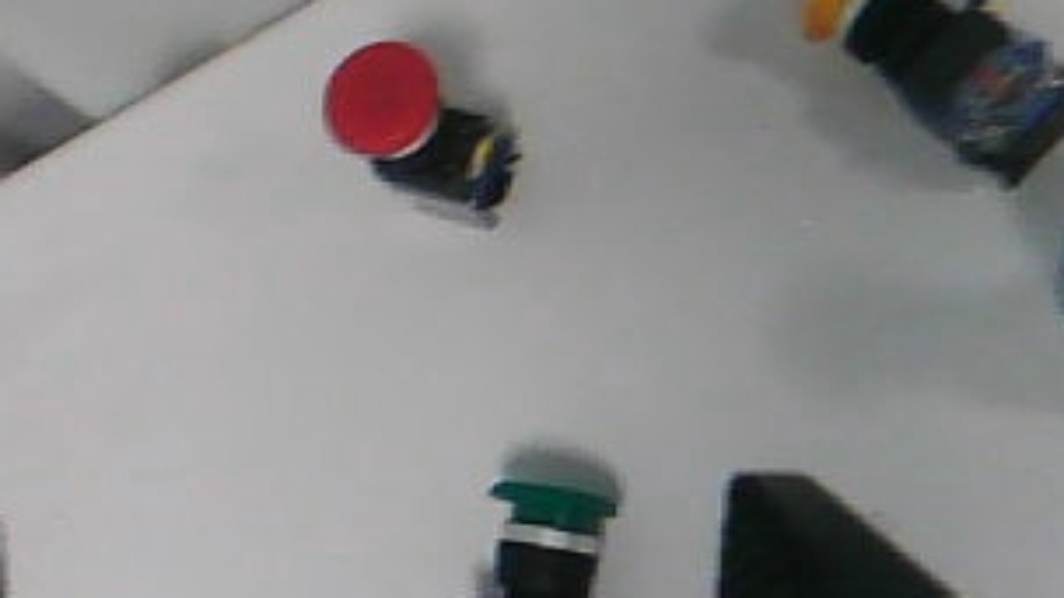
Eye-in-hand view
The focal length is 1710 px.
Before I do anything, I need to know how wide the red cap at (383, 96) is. 3.6 cm.
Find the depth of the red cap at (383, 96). 51.8 cm.
